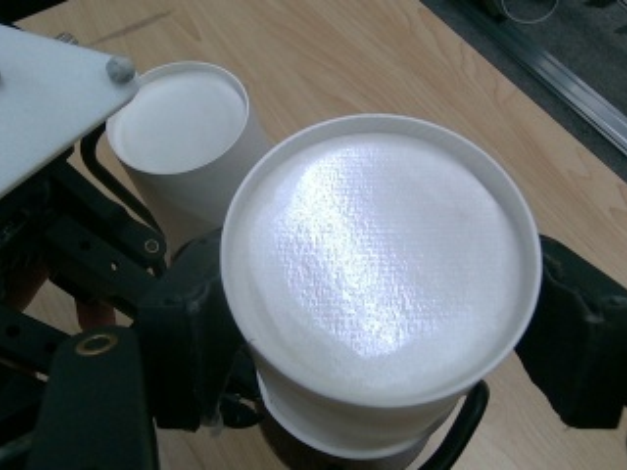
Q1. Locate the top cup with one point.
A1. 383,265

